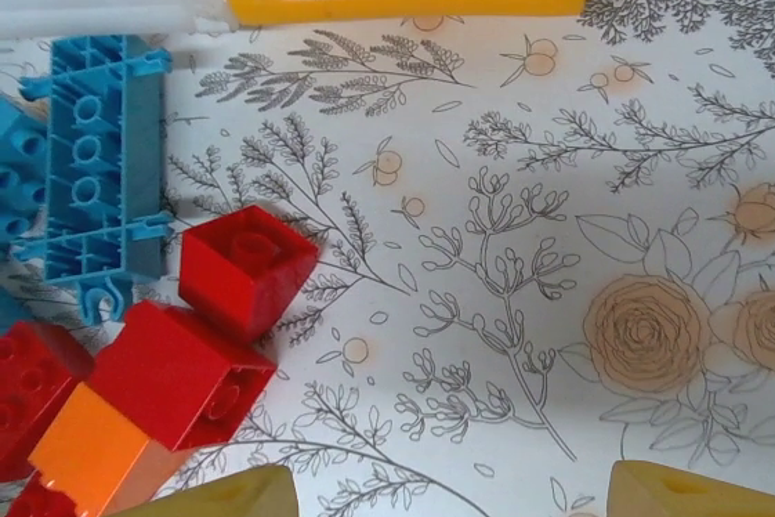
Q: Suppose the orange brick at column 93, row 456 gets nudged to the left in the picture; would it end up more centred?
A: No
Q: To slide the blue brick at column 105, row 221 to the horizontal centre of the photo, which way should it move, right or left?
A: Right
